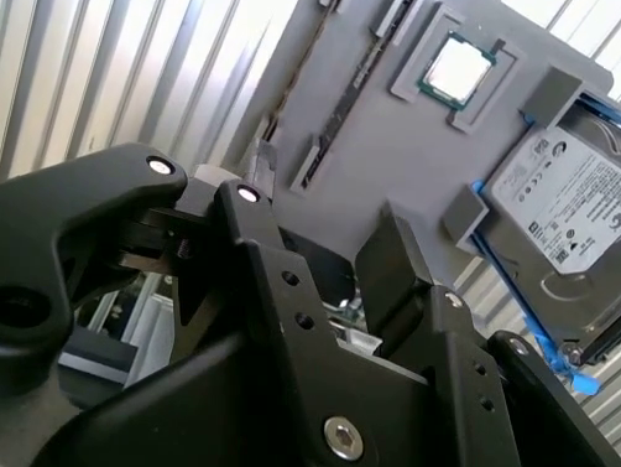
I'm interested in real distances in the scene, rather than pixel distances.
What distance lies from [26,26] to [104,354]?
0.203 meters

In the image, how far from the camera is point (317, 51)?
0.298 meters

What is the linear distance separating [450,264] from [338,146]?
0.448 ft

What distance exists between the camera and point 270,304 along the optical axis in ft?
0.262

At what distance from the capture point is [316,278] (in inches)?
12.15

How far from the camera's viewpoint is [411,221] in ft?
1.181

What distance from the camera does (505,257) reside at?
0.991 feet

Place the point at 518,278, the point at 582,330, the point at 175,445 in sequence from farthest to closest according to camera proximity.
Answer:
the point at 518,278, the point at 582,330, the point at 175,445

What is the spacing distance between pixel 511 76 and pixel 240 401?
29.2cm

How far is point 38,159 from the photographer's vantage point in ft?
1.093

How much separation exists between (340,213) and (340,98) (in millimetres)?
85

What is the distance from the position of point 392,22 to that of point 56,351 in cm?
26.3

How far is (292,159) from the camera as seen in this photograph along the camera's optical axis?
33.2 cm

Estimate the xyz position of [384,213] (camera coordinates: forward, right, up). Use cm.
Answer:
(35.2, 5.3, 1.4)

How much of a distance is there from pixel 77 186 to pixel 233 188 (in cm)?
3.8

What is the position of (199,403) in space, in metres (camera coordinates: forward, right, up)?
(0.067, -0.015, -0.023)

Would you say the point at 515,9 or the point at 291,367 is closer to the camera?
the point at 291,367

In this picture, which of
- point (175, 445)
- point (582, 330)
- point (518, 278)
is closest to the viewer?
point (175, 445)

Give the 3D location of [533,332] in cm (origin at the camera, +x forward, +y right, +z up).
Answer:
(26.2, 11.9, -5.2)

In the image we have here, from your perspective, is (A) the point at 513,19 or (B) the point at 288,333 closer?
(B) the point at 288,333

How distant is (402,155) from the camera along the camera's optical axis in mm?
335

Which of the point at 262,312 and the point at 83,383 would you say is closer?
the point at 262,312

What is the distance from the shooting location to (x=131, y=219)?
0.320 ft
